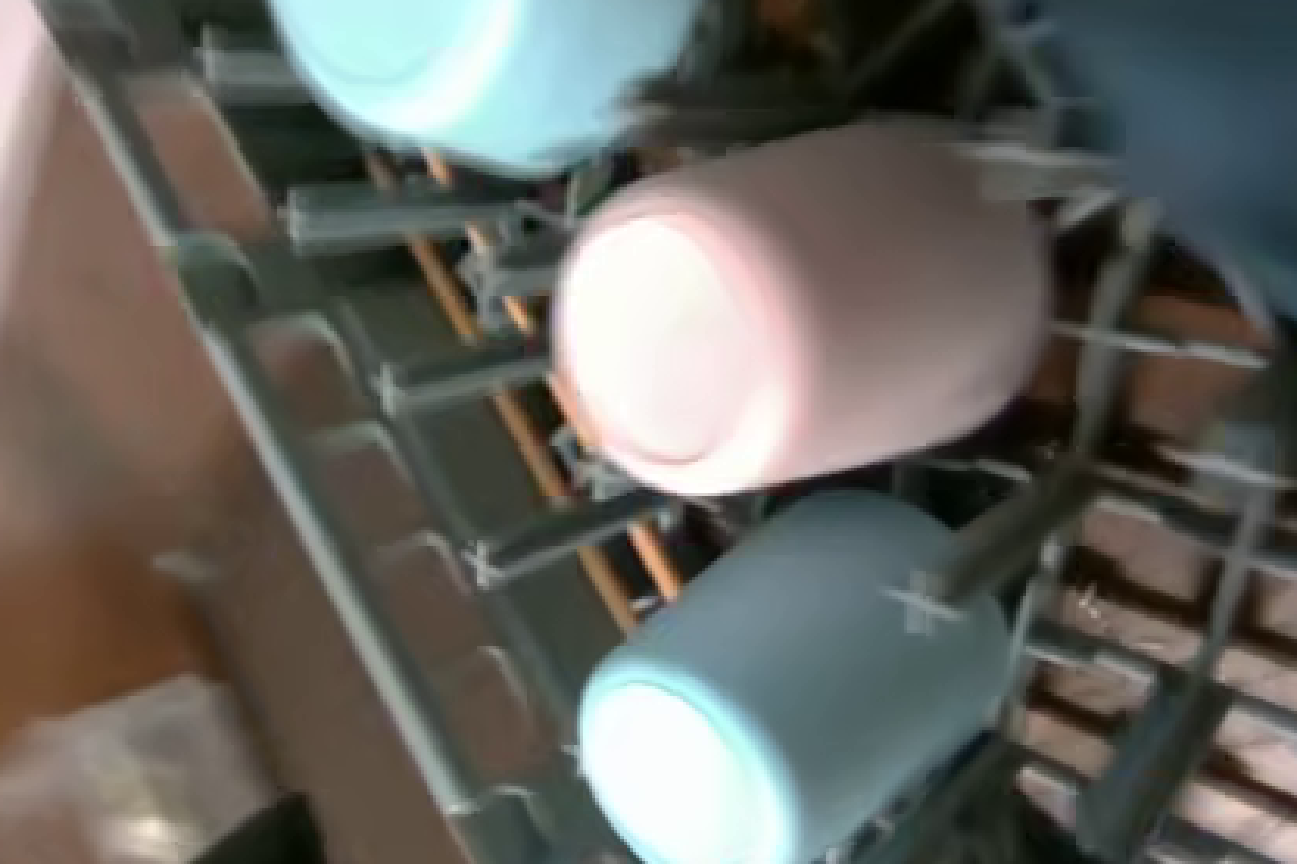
Question: Listing them left to right as the camera sees them, which should I name first, the pink cup seen at (802, 300) or the light blue cup seen at (472, 51)?
Answer: the light blue cup

Question: Moving a pointer rightward across the image, is the light blue cup seen at (472, 51) reached after the pink cup seen at (802, 300)?
Answer: no

Question: If y grows downward from the top of the photo, does the pink cup seen at (802, 300) have a bigger y than the light blue cup seen at (472, 51)?
Answer: yes

